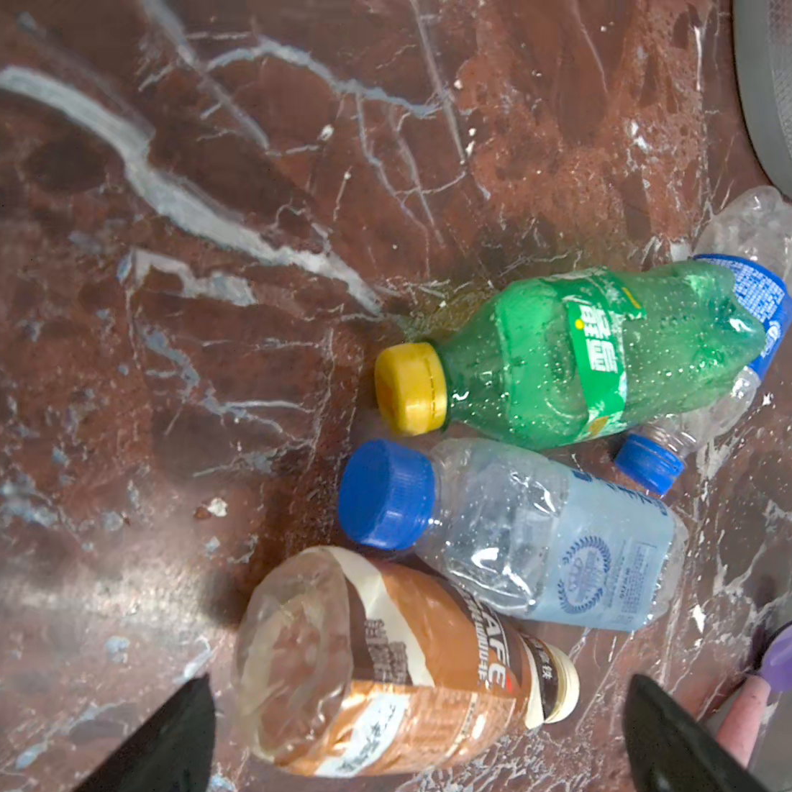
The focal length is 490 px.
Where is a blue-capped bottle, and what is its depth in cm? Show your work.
Location: (565, 549)
Edges: (483, 601), (539, 455)
Span in pixels = sqrt((539 - 483)**2 + (601 - 455)**2) = 156 px
Real span ~ 5.0 cm
Distance from the camera = focal length * real span / span in pixels = 490 * 5.0 / 156 = 15.7 cm
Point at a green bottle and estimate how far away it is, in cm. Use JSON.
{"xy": [589, 352], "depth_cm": 16.6}
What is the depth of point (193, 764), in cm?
8.6
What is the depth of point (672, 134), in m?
0.252
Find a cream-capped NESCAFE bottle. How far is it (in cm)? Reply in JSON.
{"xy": [388, 675], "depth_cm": 12.5}
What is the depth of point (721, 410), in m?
0.243
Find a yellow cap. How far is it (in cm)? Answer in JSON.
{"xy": [412, 388], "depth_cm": 15.8}
